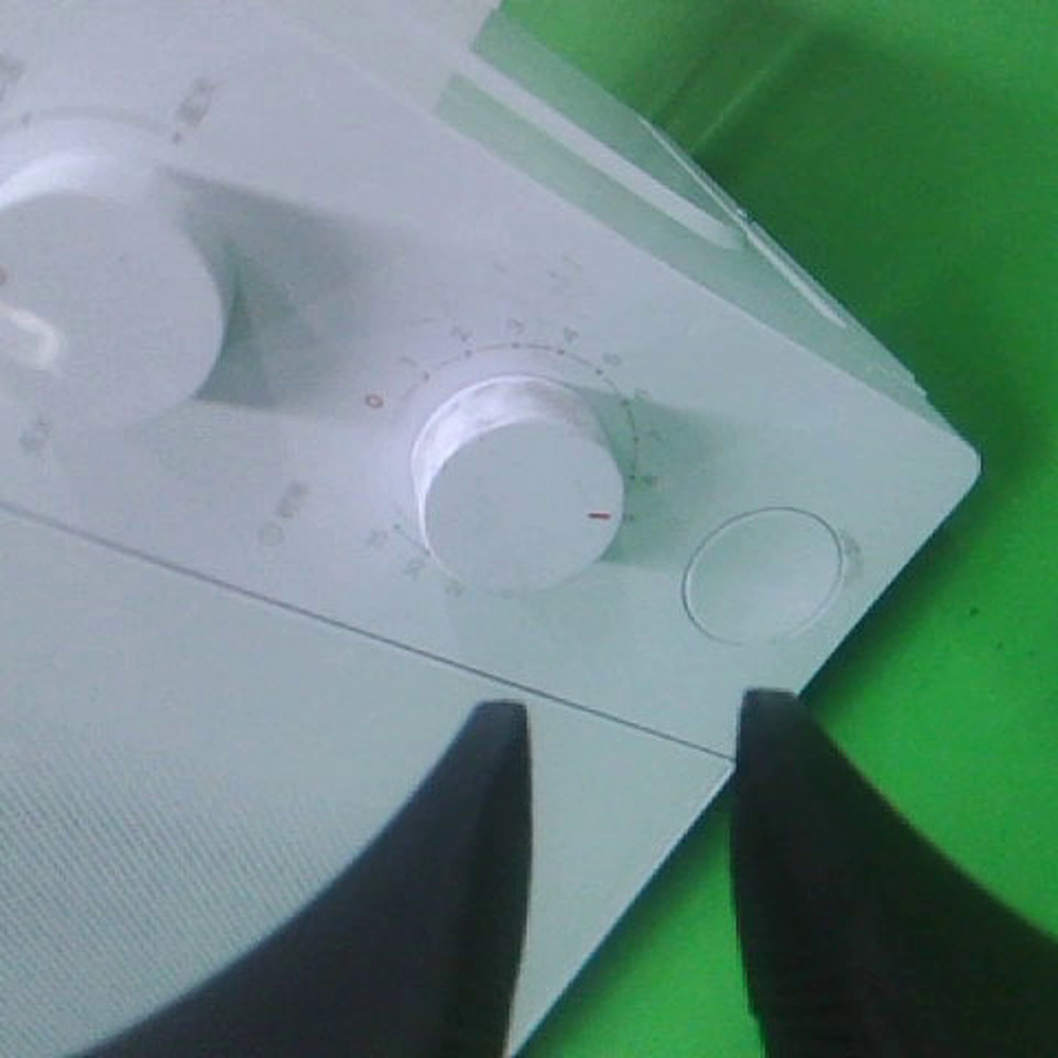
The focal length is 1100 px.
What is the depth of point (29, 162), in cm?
16.2
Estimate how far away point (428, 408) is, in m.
0.196
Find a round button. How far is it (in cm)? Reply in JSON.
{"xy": [763, 576], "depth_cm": 23.0}
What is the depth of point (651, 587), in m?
0.226
